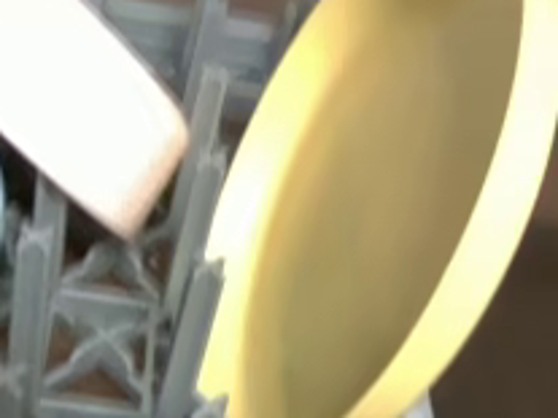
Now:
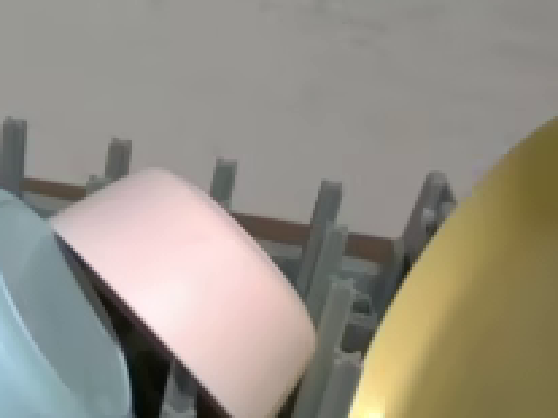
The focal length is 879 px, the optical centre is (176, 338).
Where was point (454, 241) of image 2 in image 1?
[325, 27]
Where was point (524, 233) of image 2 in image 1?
[392, 20]
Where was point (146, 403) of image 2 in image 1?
[26, 200]
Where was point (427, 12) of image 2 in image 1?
out of view
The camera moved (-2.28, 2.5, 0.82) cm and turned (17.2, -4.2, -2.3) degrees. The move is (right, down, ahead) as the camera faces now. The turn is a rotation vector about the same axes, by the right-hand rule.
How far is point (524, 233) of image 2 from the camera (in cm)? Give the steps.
Match in image 1: (392, 20)
Lens distortion: small
Without the rotation = (392, 20) rotated by (-17.2, 4.2, 2.3) degrees = (454, 303)
Parallax in x = 454 − 524 = -70 px
Pixels from centre = 454 − 176 = 278 px
Depth = (focal length × move right − pixels from centre × move ahead) / parallax = (879 × (-2.28) − 278 × 0.82) / (-70) = (-2004.12 − 227.96) / (-70) = -2232.08 / (-70) = 31.9 cm
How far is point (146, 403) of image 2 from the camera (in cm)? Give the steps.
Match in image 1: (26, 200)
Lens distortion: small
Without the rotation = (26, 200) rotated by (-17.2, 4.2, 2.3) degrees = (93, 461)
Parallax in y = 461 − 403 = 58 px
Pixels from centre = 461 − 338 = 123 px
Depth = (focal length × move down − pixels from centre × move ahead) / parallax = (879 × 2.5 − 123 × 0.82) / 58 = (2197.5 − 100.86) / 58 = 2096.64 / 58 = 36.1 cm
